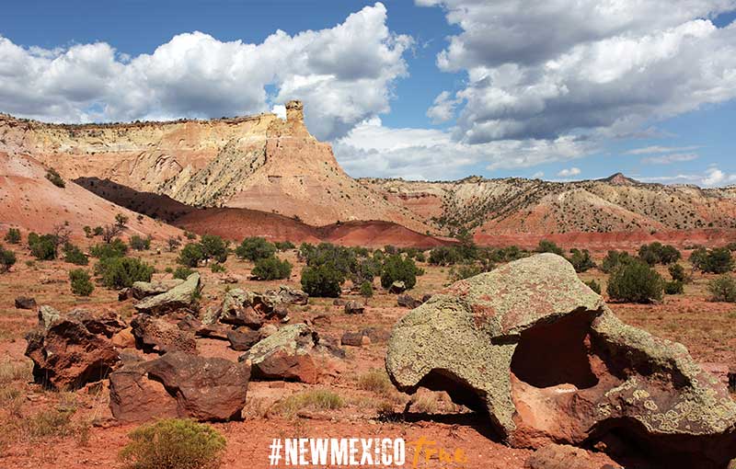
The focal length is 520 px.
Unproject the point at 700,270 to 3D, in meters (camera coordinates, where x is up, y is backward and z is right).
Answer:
(-3.14, -45.00, 28.73)

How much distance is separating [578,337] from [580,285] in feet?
2.68

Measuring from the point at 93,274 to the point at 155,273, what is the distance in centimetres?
365

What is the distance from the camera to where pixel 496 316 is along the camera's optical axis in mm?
6762

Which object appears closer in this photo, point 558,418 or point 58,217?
point 558,418

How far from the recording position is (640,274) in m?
27.8

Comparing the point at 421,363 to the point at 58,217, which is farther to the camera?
the point at 58,217

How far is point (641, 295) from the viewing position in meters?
27.5

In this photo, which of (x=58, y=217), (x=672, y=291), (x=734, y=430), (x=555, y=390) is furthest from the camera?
(x=58, y=217)

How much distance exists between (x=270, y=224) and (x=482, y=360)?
68.9 m

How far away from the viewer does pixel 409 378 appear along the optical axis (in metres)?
7.04

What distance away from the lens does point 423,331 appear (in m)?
7.25

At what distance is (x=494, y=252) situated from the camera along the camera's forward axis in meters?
57.6

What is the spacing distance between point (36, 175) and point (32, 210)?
7680 mm

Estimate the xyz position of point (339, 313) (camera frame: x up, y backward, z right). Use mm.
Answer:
(-3600, -23844, -1326)

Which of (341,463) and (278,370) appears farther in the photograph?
(278,370)

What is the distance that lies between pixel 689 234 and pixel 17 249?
81.8m

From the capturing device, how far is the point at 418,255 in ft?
188

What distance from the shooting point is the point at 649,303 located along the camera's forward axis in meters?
27.2

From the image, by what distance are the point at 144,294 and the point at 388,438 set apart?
17.6 m

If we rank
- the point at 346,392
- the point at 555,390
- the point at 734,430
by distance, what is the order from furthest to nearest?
the point at 346,392
the point at 555,390
the point at 734,430

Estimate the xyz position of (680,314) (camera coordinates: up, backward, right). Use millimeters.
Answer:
(-3566, -23078, 13836)

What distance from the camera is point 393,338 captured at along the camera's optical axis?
7.47 meters
